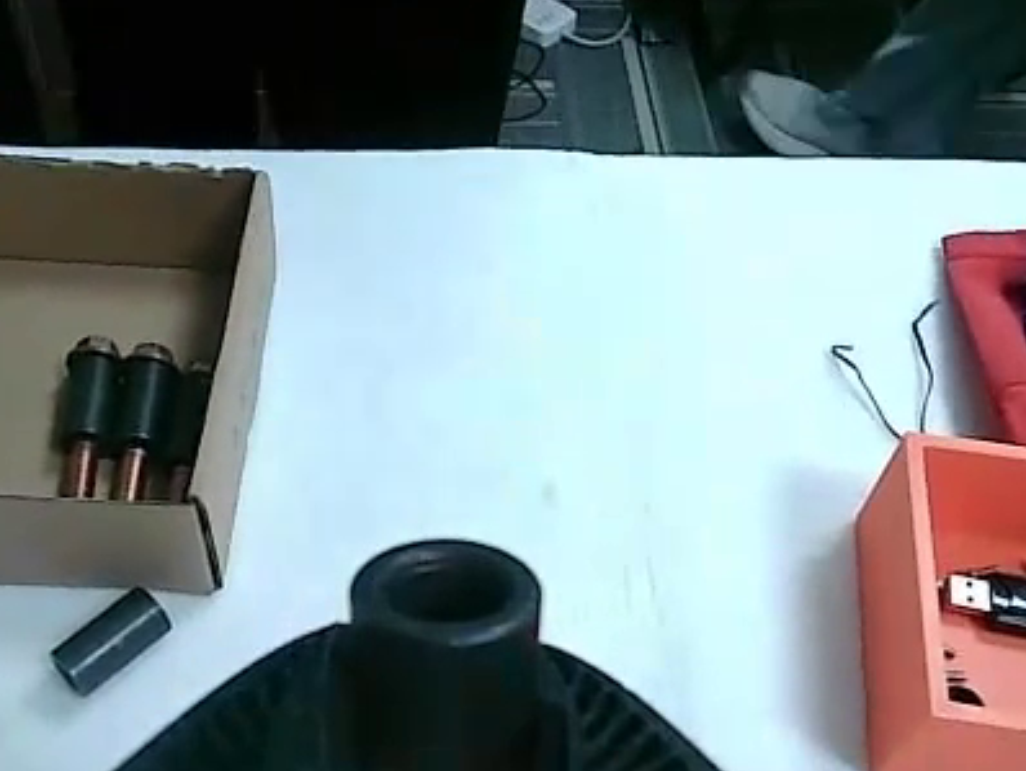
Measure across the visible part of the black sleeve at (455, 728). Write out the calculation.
True size ≈ 2.3 cm
Opposite edges: (336, 728), (542, 728)
Size in the image = 542 − 336 = 206 px
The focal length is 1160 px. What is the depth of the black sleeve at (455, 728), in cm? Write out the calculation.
Distance from the camera = focal length × true size ÷ size in the image = 1160 × 2.3 ÷ 206 = 13.0 cm
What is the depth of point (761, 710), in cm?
36.8
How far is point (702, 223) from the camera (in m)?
0.492
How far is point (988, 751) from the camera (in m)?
0.330
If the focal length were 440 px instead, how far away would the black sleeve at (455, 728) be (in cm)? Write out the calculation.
Distance from the camera = focal length × true size ÷ size in the image = 440 × 2.3 ÷ 206 = 4.9 cm
